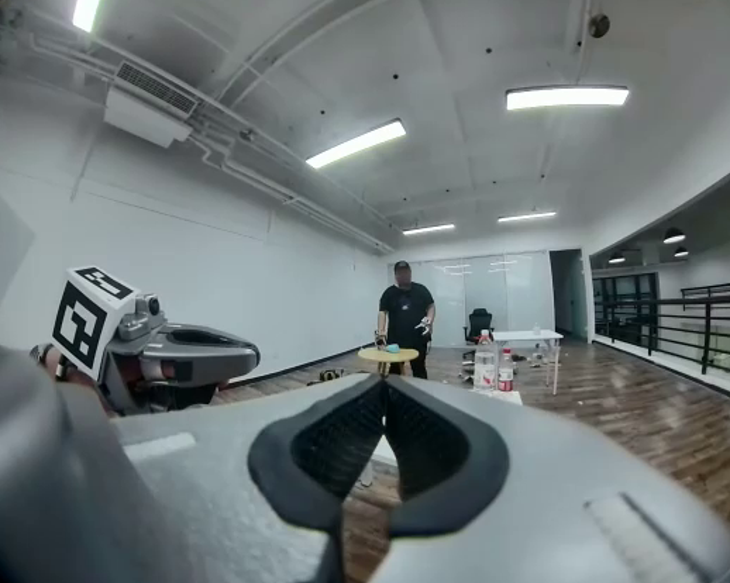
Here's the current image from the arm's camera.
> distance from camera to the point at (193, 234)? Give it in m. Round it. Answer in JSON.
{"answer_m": 2.2}
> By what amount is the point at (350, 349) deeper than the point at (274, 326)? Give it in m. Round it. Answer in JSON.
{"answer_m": 1.6}
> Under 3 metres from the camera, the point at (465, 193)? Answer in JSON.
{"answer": false}
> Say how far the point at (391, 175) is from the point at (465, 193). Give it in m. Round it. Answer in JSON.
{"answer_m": 1.8}
